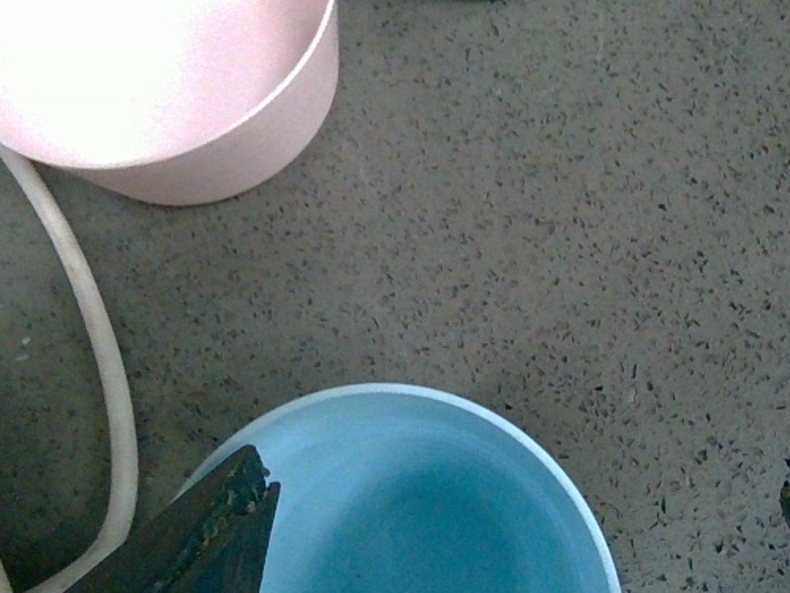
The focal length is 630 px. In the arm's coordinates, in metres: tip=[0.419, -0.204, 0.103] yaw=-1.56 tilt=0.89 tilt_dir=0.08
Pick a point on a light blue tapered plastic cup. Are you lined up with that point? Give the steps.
Light blue tapered plastic cup: at (438, 560)
Going straight down, the gripper lands at: (511, 467)
Error right in the picture: about -0.020 m
Error up in the picture: about -0.016 m
Picture right, in the arm's axes = (cos(yaw), sin(yaw)) = (cos(-1.56), sin(-1.56)) = (0.011, -1.000)
Picture up, in the arm's axes = (-sin(yaw), cos(yaw)) = (1.000, 0.011)
Move = error right * picture right + error up * picture up = -0.020 * (0.011, -1.000) + (-0.016) * (1.000, 0.011) = (-0.016, 0.020) m
Target = tip + move = (0.419, -0.204) + (-0.016, 0.020) = (0.403, -0.184) m
Length of the move = sqrt((-0.016)^2 + 0.020^2) = 0.026 m
Lined up (within 0.02 m)? 0.026 >= 0.02, so no
